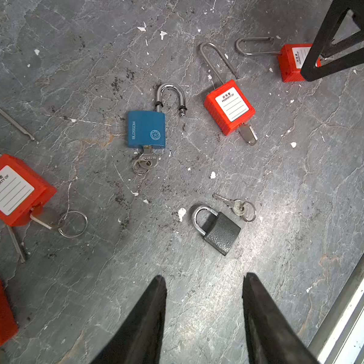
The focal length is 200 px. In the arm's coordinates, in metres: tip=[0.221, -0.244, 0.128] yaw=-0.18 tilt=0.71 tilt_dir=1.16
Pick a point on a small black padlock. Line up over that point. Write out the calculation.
Small black padlock: at (221, 229)
Spot straight below the gripper: (180, 253)
Offset right in the image: about 0.040 m
Offset up in the image: about 0.022 m
Image right, in the arm's axes = (cos(yaw), sin(yaw)) = (cos(-0.18), sin(-0.18)) = (0.984, -0.179)
Image up, in the arm's axes = (-sin(yaw), cos(yaw)) = (0.179, 0.984)
Move = offset right * image right + offset up * image up = 0.040 * (0.984, -0.179) + 0.022 * (0.179, 0.984) = (0.043, 0.014) m
Target = tip + move = (0.221, -0.244) + (0.043, 0.014) = (0.264, -0.230) m
Distance to move = sqrt(0.043^2 + 0.014^2) = 0.045 m
Lined up to begin with (within 0.02 m)? 0.045 >= 0.02, so no
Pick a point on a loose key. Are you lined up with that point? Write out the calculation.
Loose key: at (235, 205)
Spot straight below the gripper: (180, 253)
Offset right in the image: about 0.059 m
Offset up in the image: about 0.046 m
Image right, in the arm's axes = (cos(yaw), sin(yaw)) = (cos(-0.18), sin(-0.18)) = (0.984, -0.179)
Image up, in the arm's axes = (-sin(yaw), cos(yaw)) = (0.179, 0.984)
Move = offset right * image right + offset up * image up = 0.059 * (0.984, -0.179) + 0.046 * (0.179, 0.984) = (0.066, 0.035) m
Target = tip + move = (0.221, -0.244) + (0.066, 0.035) = (0.287, -0.209) m
Distance to move = sqrt(0.066^2 + 0.035^2) = 0.075 m
Lined up (within 0.02 m)? 0.075 >= 0.02, so no
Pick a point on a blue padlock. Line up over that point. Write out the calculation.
Blue padlock: at (146, 129)
Spot straight below the gripper: (180, 253)
Offset right in the image: about -0.037 m
Offset up in the image: about 0.115 m
Image right, in the arm's axes = (cos(yaw), sin(yaw)) = (cos(-0.18), sin(-0.18)) = (0.984, -0.179)
Image up, in the arm's axes = (-sin(yaw), cos(yaw)) = (0.179, 0.984)
Move = offset right * image right + offset up * image up = -0.037 * (0.984, -0.179) + 0.115 * (0.179, 0.984) = (-0.016, 0.120) m
Target = tip + move = (0.221, -0.244) + (-0.016, 0.120) = (0.205, -0.124) m
Distance to move = sqrt((-0.016)^2 + 0.120^2) = 0.121 m
Lined up to begin with (within 0.02 m)? 0.121 >= 0.02, so no
